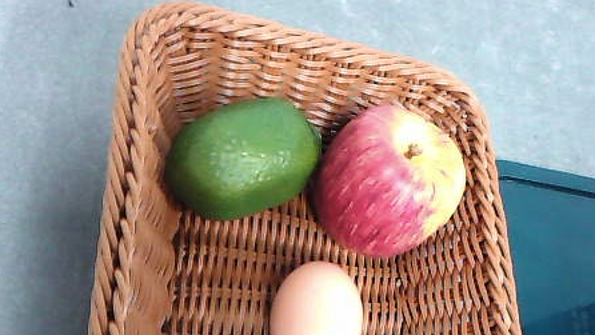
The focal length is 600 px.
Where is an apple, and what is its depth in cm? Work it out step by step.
Position in the image: (388, 187)
Endpoints: (346, 246), (429, 121)
Span in the image = sqrt((429 - 346)**2 + (246 - 121)**2) = 150 px
Physical span ~ 7.6 cm
Distance = focal length * physical span / span in the image = 600 * 7.6 / 150 = 30.4 cm
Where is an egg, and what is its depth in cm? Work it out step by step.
Position in the image: (315, 318)
Endpoints: (270, 322), (362, 322)
Span in the image = 362 - 270 = 92 px
Physical span ~ 4.3 cm
Distance = focal length * physical span / span in the image = 600 * 4.3 / 92 = 28.0 cm
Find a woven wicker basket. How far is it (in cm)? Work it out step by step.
Position in the image: (184, 283)
Endpoints: (100, 232), (512, 281)
Span in the image = sqrt((512 - 100)**2 + (281 - 232)**2) = 415 px
Physical span ~ 19.7 cm
Distance = focal length * physical span / span in the image = 600 * 19.7 / 415 = 28.5 cm
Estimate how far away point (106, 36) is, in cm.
35.0
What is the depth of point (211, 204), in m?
0.285
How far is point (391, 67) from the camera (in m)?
0.327
